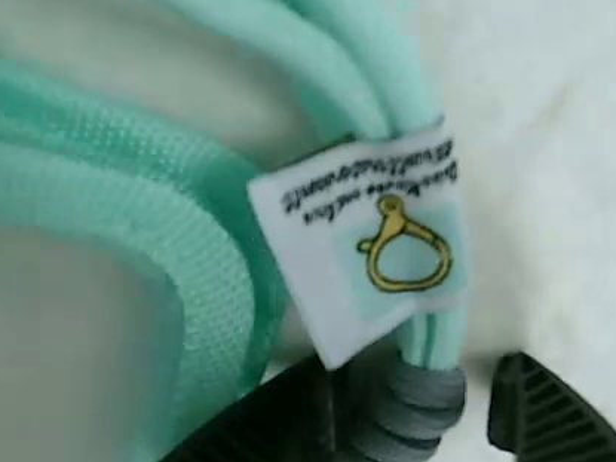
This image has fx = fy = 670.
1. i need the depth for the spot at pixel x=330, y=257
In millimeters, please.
I'd estimate 102 mm.
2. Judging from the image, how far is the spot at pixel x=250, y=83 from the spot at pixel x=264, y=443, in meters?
It's about 0.054 m.
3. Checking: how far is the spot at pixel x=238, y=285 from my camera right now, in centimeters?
The spot at pixel x=238, y=285 sits about 11.1 cm away.
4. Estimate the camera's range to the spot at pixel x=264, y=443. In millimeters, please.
It's about 100 mm away.
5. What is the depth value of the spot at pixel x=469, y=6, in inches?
It's roughly 4.0 in from the lens.
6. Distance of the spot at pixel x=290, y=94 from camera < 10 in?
Yes
